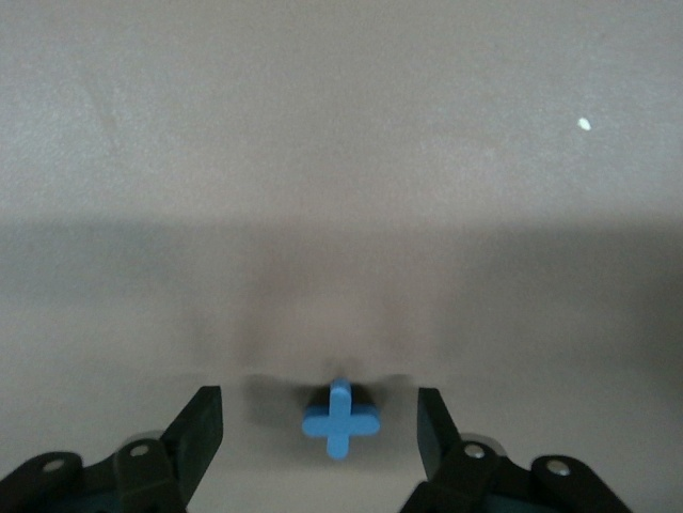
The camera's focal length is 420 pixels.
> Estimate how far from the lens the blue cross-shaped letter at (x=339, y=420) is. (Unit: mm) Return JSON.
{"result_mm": 162}
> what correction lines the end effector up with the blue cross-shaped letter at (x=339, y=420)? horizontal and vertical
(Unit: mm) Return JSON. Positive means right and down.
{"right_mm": 8, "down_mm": 0}
